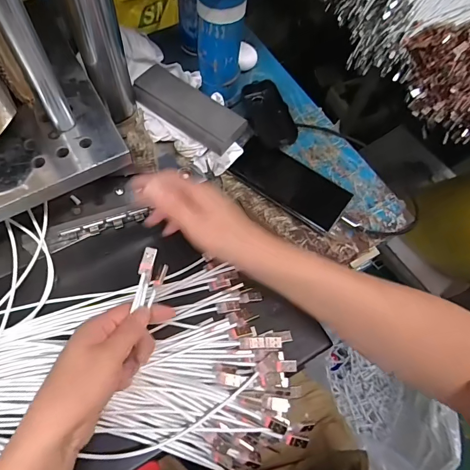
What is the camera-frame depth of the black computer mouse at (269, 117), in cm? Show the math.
Edges: (250, 83), (286, 145)
True span parallel to the image plane ≈ 10.3 cm
Apparent span = √((286 − 250)² + (145 − 83)²) = 72 px
Focal length ≈ 370 px
Depth = focal length × true span ÷ apparent span = 370 × 10.3 ÷ 72 = 52.9 cm
